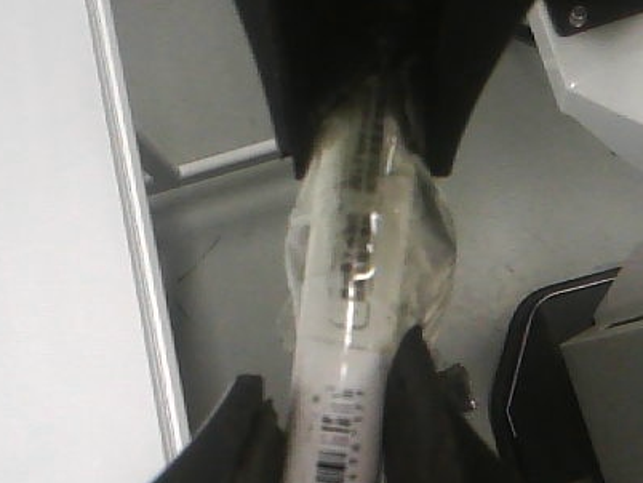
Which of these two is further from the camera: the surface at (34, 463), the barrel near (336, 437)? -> surface at (34, 463)
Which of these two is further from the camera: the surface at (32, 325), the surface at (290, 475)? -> surface at (32, 325)
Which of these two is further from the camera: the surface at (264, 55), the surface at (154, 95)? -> surface at (154, 95)
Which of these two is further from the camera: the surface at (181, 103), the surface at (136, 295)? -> surface at (181, 103)
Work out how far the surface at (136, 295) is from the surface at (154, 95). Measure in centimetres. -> 86.5
